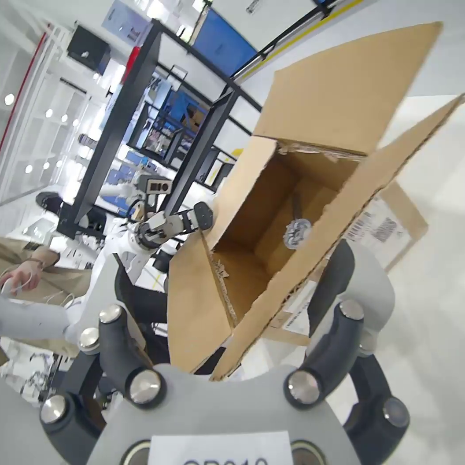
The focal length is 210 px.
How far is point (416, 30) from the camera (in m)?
0.17
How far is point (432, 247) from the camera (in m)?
0.25
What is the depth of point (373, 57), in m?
0.21
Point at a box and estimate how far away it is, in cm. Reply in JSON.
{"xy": [312, 159], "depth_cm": 35.1}
